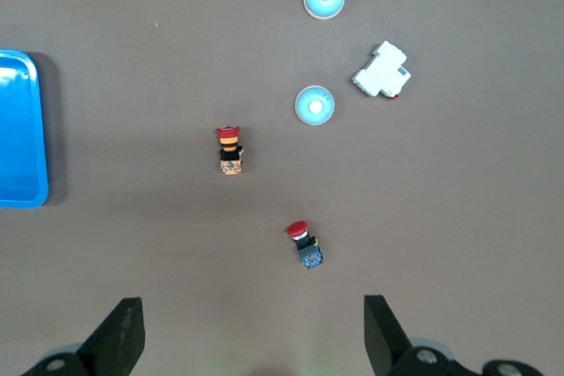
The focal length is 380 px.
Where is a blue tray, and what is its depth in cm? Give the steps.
Location: (5, 145)
Endpoints: (6, 50), (6, 206)
Apparent size = 206 − 50 = 156 px
True size ≈ 26.1 cm
Distance = focal length × true size ÷ apparent size = 380 × 26.1 ÷ 156 = 63.6 cm
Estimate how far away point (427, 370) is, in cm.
9.9
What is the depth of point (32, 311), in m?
0.72
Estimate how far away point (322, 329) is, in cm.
71.6
